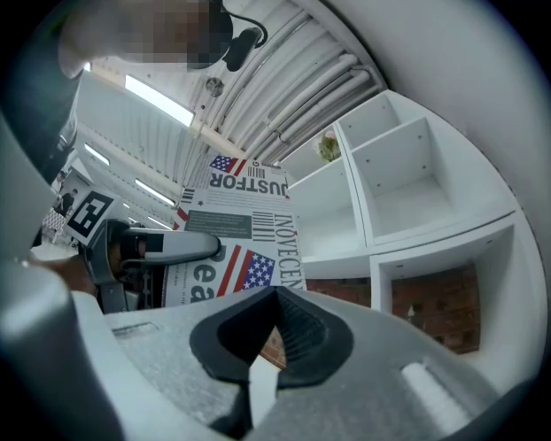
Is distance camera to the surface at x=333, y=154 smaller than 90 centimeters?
Yep

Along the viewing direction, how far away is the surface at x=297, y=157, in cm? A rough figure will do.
77 centimeters

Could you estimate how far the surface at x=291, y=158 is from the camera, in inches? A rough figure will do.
31 inches

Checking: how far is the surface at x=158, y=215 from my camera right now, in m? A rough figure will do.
4.33 meters

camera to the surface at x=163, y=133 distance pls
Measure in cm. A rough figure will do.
173 centimeters

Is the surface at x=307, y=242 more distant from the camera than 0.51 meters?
Yep

